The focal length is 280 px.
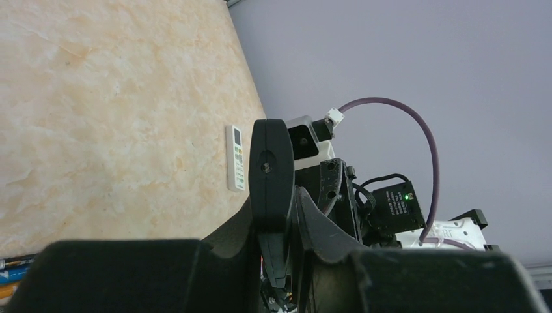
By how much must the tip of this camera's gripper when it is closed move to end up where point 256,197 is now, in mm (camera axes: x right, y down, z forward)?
(-7, -7, -61)

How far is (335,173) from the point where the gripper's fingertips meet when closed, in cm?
13.1

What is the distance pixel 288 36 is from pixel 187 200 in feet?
2.022

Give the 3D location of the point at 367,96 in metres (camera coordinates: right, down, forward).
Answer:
(0.251, -0.175, 0.813)

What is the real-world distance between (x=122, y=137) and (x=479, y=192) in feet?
2.800

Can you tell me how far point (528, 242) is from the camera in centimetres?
73.7

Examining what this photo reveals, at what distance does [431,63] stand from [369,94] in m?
0.173

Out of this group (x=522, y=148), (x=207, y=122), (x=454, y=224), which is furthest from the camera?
(x=522, y=148)

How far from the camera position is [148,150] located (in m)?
0.424

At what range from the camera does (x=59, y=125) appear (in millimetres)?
320

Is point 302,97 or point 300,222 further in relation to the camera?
point 302,97

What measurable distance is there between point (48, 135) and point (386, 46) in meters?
0.773

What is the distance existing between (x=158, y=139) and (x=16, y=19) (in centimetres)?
21.1

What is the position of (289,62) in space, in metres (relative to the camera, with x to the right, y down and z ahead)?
(0.029, -0.293, 0.873)

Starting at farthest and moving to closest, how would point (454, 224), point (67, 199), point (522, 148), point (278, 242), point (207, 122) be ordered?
1. point (522, 148)
2. point (207, 122)
3. point (454, 224)
4. point (67, 199)
5. point (278, 242)

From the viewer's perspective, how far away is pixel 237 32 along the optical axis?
3.000 feet

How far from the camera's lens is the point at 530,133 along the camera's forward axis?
0.691 metres

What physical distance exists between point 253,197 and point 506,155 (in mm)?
864

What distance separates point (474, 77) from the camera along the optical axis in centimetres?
71.2

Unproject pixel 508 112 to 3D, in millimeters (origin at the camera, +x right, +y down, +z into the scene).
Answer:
(574, -111, 699)

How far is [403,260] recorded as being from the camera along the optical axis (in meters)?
0.037

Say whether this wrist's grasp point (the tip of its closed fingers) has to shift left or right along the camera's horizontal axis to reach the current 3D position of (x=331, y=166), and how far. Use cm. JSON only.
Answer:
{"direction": "right", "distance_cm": 5.0}

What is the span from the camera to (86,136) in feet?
1.133

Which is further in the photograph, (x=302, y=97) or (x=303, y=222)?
(x=302, y=97)

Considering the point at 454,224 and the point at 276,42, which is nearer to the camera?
the point at 454,224

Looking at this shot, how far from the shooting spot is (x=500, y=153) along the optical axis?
0.721m

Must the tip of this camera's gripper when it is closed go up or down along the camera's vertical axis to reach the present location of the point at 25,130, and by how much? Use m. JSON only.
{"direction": "up", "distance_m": 0.046}
